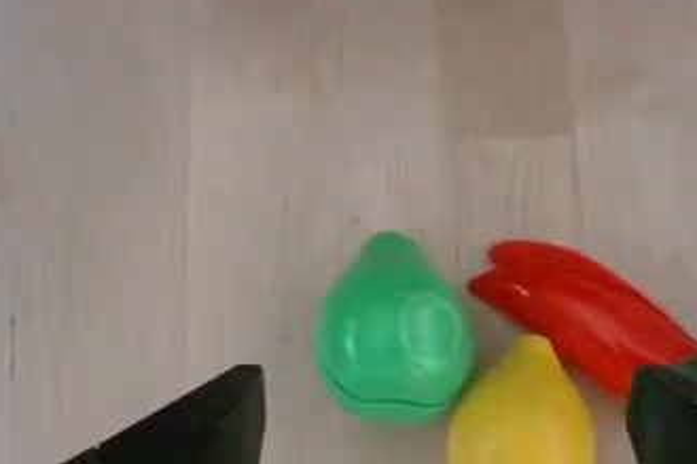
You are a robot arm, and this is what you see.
alignment offset from the tool axis to the yellow lemon: 32 mm to the right, 47 mm down
fingertips to the green pear-shaped fruit: 77 mm
the red pepper at (551, 289) ahead of fingertips along the tool axis: 104 mm
the yellow lemon depth along approach from the gripper tips: 65 mm
TCP lateral offset to the red pepper at (551, 289): 47 mm to the right
